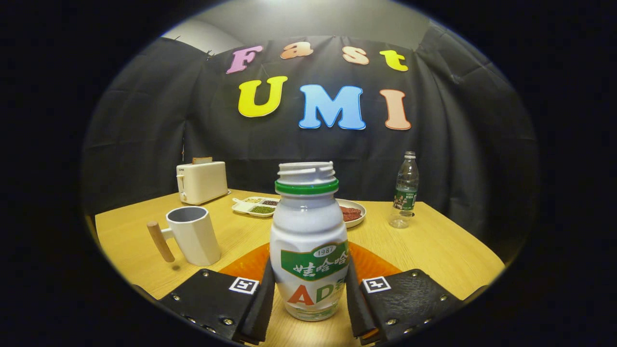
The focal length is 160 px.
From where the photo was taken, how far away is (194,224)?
0.156 m

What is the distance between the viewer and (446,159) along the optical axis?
0.601m

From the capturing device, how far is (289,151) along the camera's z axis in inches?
31.70

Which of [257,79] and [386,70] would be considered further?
[257,79]

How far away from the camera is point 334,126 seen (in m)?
0.754

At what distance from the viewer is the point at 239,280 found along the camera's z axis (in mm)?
63

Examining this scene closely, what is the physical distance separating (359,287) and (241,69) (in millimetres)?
1331

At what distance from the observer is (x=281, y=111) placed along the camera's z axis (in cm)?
77.8

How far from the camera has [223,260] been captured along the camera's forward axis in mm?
204

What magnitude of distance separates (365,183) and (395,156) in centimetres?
23.0

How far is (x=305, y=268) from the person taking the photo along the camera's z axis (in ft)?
0.269

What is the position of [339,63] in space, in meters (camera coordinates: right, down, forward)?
(0.154, -0.786, 0.679)

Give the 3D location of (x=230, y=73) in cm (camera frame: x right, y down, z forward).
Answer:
(-61.2, -90.6, 78.5)

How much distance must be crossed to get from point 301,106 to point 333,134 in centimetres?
24.3

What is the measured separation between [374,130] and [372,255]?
0.773 m

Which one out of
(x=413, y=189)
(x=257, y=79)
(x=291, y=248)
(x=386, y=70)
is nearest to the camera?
(x=291, y=248)

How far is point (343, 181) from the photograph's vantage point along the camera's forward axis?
0.800 metres

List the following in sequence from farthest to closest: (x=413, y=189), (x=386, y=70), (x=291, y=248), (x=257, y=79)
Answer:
(x=257, y=79)
(x=386, y=70)
(x=413, y=189)
(x=291, y=248)

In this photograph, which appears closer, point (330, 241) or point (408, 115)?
point (330, 241)

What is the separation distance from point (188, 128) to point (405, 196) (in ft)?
4.545

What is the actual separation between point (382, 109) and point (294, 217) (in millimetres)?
856

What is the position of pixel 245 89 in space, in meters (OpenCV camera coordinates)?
(-0.435, -0.668, 0.792)

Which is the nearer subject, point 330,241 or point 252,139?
point 330,241
